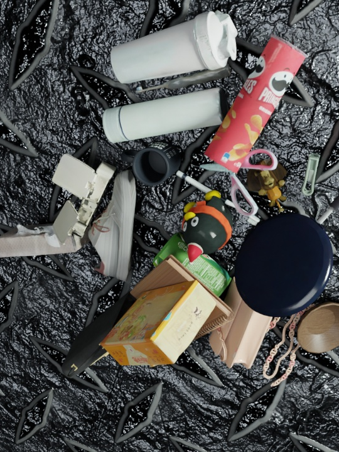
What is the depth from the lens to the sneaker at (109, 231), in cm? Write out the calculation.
Edge pixels: (123, 170), (113, 277)
Physical size across the line of sight ≈ 21.4 cm
Apparent size = √((123 − 113)² + (277 − 170)²) = 107 px
Focal length ≈ 580 px
Depth = focal length × physical size / apparent size = 580 × 21.4 / 107 = 116.0 cm
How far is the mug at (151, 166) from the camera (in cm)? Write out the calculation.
Edge pixels: (121, 157), (182, 157)
Physical size across the line of sight ≈ 11.5 cm
Apparent size = 182 − 121 = 61 px
Depth = focal length × physical size / apparent size = 580 × 11.5 / 61 = 109.3 cm
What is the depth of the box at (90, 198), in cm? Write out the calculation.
Edge pixels: (103, 162), (61, 244)
Physical size across the line of sight ≈ 17.1 cm
Apparent size = √((103 − 61)² + (244 − 162)²) = 92 px
Depth = focal length × physical size / apparent size = 580 × 17.1 / 92 = 107.8 cm
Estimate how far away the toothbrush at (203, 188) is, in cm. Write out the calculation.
Edge pixels: (178, 170), (258, 222)
Physical size across the line of sight ≈ 18.5 cm
Apparent size = √((258 − 178)² + (222 − 170)²) = 95 px
Depth = focal length × physical size / apparent size = 580 × 18.5 / 95 = 112.9 cm
